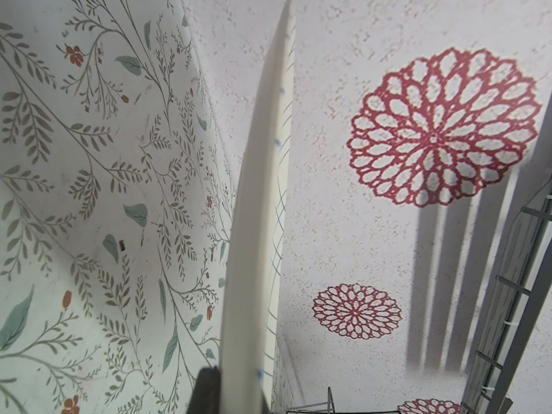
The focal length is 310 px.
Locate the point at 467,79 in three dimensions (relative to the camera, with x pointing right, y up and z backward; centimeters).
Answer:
(21.6, 13.9, -40.2)

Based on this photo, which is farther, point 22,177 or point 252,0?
point 252,0

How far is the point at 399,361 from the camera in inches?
29.70

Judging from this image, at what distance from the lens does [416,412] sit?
86.6cm

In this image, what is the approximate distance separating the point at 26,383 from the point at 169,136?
8.59 inches

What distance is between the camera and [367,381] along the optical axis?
82.7 centimetres

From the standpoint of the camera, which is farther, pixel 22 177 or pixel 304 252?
pixel 304 252

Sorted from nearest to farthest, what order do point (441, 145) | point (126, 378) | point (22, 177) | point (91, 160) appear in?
point (22, 177) → point (91, 160) → point (126, 378) → point (441, 145)

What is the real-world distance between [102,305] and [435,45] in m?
0.421

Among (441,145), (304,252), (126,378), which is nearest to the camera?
(126,378)

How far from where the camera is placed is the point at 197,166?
0.358 meters

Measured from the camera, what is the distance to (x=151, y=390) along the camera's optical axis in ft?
0.842

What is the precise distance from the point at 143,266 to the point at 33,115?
136 mm

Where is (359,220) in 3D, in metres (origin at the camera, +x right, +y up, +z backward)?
(0.131, -0.021, -0.546)

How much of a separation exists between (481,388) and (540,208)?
431mm

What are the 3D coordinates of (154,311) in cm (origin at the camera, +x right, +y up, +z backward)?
(-11.0, -8.7, -26.6)

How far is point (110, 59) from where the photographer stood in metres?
0.225

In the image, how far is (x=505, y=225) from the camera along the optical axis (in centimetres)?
50.8

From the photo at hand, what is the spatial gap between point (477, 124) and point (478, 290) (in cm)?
29.3

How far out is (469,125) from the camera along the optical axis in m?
0.433

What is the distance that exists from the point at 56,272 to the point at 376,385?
2.785ft

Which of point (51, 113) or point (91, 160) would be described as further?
point (91, 160)

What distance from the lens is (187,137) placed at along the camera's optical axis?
0.335 metres
